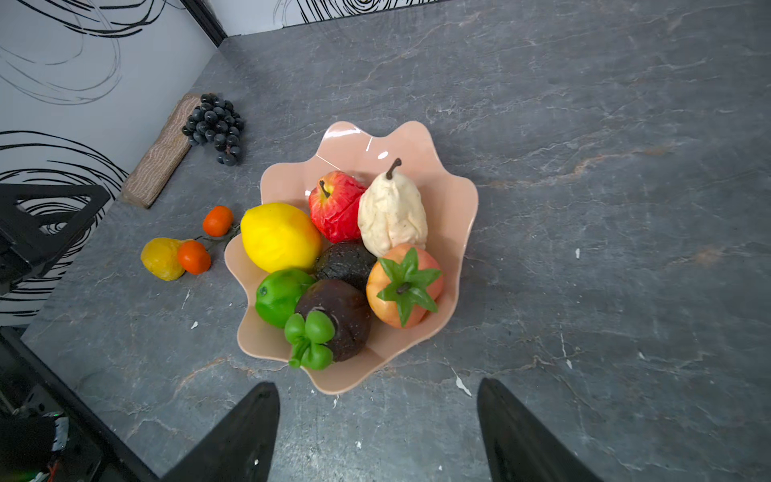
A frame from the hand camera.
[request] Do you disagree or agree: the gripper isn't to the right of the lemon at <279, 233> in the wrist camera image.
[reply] disagree
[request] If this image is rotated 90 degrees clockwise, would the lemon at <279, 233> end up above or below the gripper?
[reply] above
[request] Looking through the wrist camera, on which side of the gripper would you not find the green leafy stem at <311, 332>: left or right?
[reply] right
